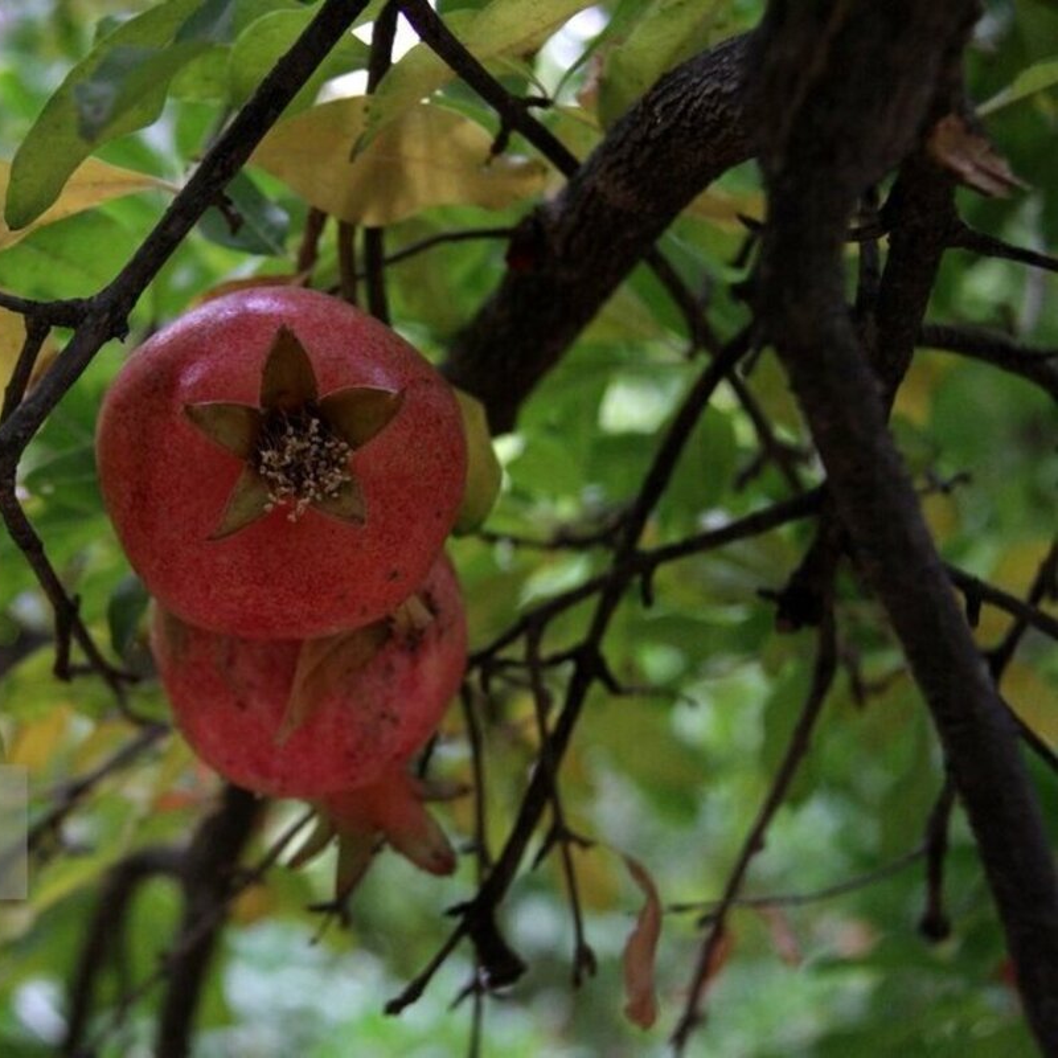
Determine whether the pomegranate calyx at <294, 441> is narrower than 8 centimetres.

Yes

Determine whether the pomegranate at <279, 464> is narrower than 20 centimetres.

Yes

Determine whether the yellow leaf at <393, 163> is narrower than 5 centimetres.

Yes

